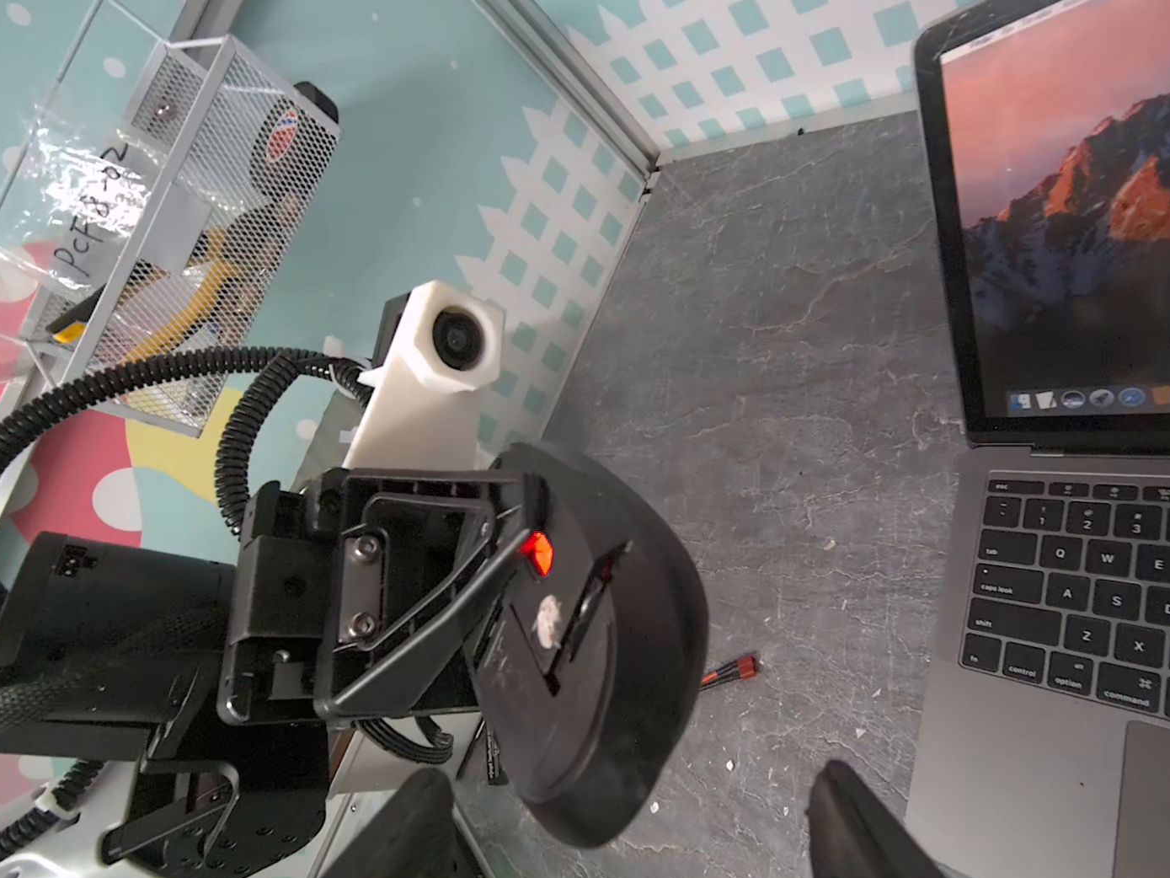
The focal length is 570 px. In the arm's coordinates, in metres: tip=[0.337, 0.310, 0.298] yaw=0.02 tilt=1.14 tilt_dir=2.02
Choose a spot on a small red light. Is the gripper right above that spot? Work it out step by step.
Small red light: at (539, 553)
Where the gripper would land: (658, 813)
Offset right in the picture ≈ -0.022 m
Offset up in the picture ≈ 0.048 m
Picture right, in the arm's axes = (cos(yaw), sin(yaw)) = (cos(0.02), sin(0.02)) = (1.000, 0.020)
Picture up, in the arm's axes = (-sin(yaw), cos(yaw)) = (-0.020, 1.000)
Move = offset right * picture right + offset up * picture up = -0.022 * (1.000, 0.020) + 0.048 * (-0.020, 1.000) = (-0.023, 0.048) m
Target = tip + move = (0.337, 0.310) + (-0.023, 0.048) = (0.314, 0.358) m
Length of the move = sqrt((-0.023)^2 + 0.048^2) = 0.053 m
Lined up (within 0.02 m)? 0.053 >= 0.02, so no
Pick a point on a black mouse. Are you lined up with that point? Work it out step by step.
Black mouse: at (622, 613)
Where the gripper would land: (658, 813)
Offset right in the picture ≈ 0.005 m, ignoring height (the point only appears left of the landing spot because of the viewpoint)
Offset up in the picture ≈ 0.030 m
Picture right, in the arm's axes = (cos(yaw), sin(yaw)) = (cos(0.02), sin(0.02)) = (1.000, 0.020)
Picture up, in the arm's axes = (-sin(yaw), cos(yaw)) = (-0.020, 1.000)
Move = offset right * picture right + offset up * picture up = 0.005 * (1.000, 0.020) + 0.030 * (-0.020, 1.000) = (0.004, 0.030) m
Target = tip + move = (0.337, 0.310) + (0.004, 0.030) = (0.341, 0.340) m
Length of the move = sqrt(0.004^2 + 0.030^2) = 0.030 m
Lined up (within 0.02 m)? 0.030 >= 0.02, so no
